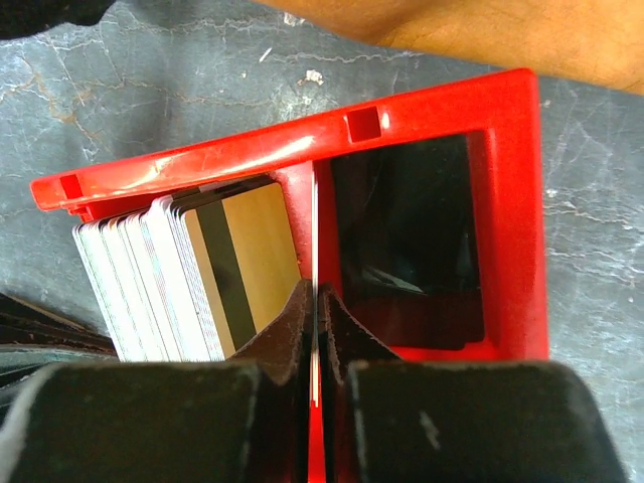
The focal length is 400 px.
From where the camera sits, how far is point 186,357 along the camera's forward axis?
0.158m

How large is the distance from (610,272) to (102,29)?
24.6 cm

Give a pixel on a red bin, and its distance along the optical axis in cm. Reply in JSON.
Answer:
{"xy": [302, 136], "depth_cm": 8.4}

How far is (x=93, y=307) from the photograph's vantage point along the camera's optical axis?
0.242 metres

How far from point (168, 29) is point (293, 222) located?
10.3cm

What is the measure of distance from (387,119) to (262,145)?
2.8 cm

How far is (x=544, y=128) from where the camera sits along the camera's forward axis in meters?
0.146

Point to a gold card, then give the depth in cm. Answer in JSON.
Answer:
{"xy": [257, 242], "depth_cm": 16.0}

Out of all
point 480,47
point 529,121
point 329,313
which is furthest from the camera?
point 480,47

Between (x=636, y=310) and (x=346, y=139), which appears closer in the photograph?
(x=346, y=139)

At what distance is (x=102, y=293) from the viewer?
0.160 m

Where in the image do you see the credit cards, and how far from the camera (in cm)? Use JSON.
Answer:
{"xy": [166, 277], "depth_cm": 14.8}

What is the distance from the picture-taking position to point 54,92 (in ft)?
0.661

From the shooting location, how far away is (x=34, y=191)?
122mm

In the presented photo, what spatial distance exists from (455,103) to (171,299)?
122 mm

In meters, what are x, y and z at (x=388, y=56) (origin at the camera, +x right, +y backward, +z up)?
(0.027, -0.153, 0.073)

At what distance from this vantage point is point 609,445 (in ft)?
0.101

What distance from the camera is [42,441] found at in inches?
1.19

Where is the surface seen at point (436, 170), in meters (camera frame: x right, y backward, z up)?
(0.046, -0.157, 0.029)

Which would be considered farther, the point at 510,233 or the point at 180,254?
the point at 180,254
